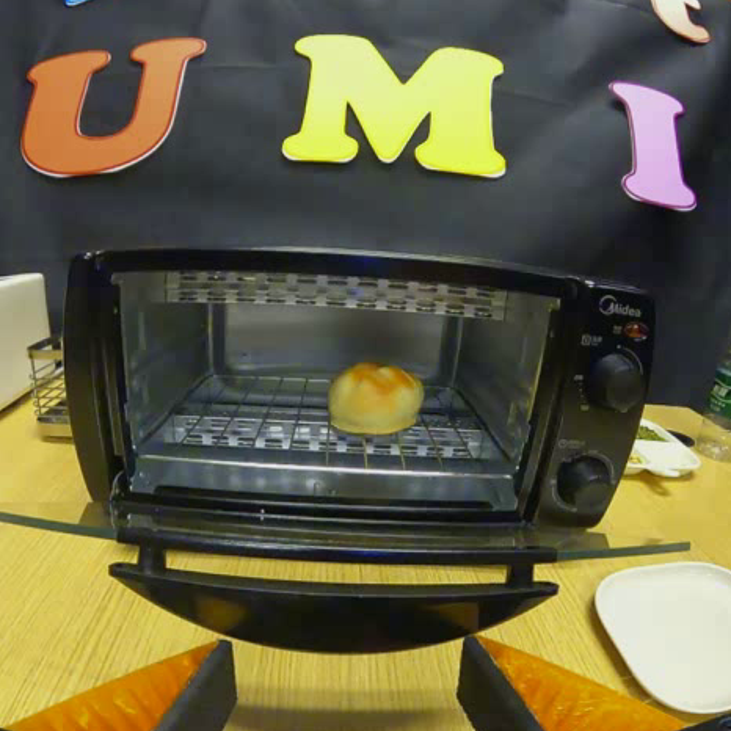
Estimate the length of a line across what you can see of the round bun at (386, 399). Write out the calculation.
Physical size ≈ 6.5 cm
Endpoints: (328, 399), (422, 399)
Size in the image = 422 - 328 = 94 px
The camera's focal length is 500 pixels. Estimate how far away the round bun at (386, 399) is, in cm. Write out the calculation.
Distance = focal length * physical size / size in the image = 500 * 6.5 / 94 = 34.6 cm
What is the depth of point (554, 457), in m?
0.276
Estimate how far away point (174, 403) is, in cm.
36.7
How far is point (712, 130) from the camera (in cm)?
57.2
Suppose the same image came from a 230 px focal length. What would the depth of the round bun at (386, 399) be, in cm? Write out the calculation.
Distance = focal length * physical size / size in the image = 230 * 6.5 / 94 = 15.9 cm
